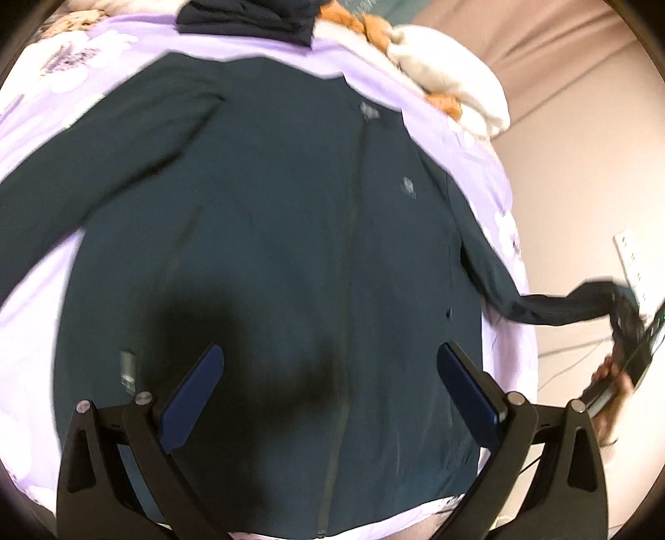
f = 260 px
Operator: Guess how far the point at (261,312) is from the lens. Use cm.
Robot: Close to 19.3 centimeters.
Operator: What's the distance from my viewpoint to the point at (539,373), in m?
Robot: About 0.701 meters from the camera.
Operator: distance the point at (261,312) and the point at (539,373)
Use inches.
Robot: It's about 43.1 inches.
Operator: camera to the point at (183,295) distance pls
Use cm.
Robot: It's roughly 16.5 centimeters from the lens.
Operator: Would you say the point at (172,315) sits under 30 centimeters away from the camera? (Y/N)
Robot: Y.
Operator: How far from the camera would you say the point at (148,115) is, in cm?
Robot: 16.8 centimeters or so.
